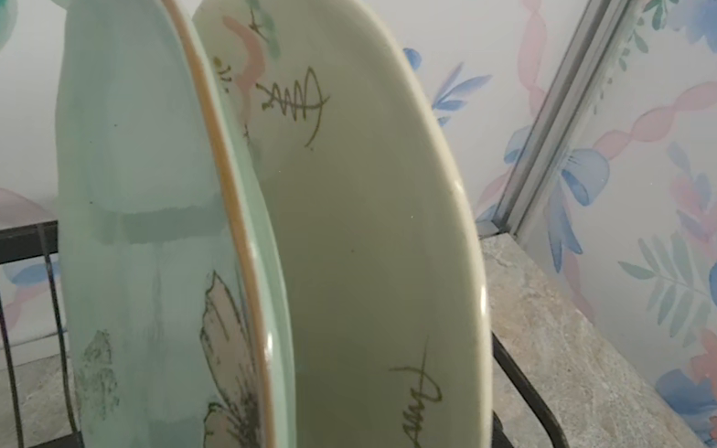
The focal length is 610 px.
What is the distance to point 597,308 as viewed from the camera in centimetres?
74.5

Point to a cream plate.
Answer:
(372, 259)

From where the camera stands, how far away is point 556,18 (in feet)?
2.08

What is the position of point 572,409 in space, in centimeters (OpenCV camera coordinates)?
(19.8, 16.1, 59.2)

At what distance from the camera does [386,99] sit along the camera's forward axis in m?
0.14

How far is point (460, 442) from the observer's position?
136mm

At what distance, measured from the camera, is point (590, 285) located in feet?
2.46

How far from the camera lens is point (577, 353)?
64.6 cm

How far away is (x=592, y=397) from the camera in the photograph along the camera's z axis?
608 millimetres

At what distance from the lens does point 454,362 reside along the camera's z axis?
134 millimetres

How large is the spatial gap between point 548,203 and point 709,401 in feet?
0.85

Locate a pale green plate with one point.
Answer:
(153,306)

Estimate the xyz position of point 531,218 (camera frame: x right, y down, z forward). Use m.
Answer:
(0.216, -0.008, 0.794)
